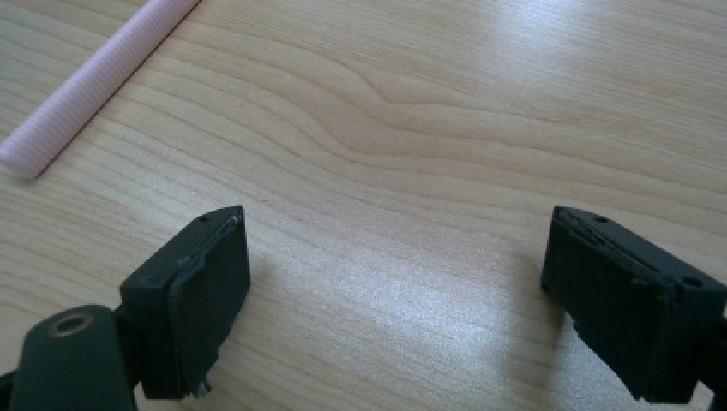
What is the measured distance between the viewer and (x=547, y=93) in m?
0.14

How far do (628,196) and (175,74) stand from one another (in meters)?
0.16

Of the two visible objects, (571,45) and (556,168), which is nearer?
(556,168)

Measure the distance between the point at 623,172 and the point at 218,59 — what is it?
15.1 centimetres

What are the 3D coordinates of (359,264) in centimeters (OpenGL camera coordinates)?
(-0.1, -1.7, -10.6)

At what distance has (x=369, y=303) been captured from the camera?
101 mm

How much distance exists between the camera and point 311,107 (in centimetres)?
13.4

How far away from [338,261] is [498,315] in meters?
0.05

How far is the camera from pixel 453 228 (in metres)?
0.11

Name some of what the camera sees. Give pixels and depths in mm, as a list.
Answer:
- handle [95, 81]: 130 mm

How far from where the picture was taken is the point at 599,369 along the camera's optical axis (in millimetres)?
93

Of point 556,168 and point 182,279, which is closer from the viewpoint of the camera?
point 182,279

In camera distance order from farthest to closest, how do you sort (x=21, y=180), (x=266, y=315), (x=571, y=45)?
(x=571, y=45), (x=21, y=180), (x=266, y=315)

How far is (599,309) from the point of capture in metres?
0.07

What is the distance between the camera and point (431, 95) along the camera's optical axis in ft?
0.45

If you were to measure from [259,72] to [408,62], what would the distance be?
57 mm

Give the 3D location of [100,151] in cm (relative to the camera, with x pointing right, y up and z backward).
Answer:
(-8.9, 1.8, -12.5)

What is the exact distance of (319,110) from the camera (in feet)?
0.43
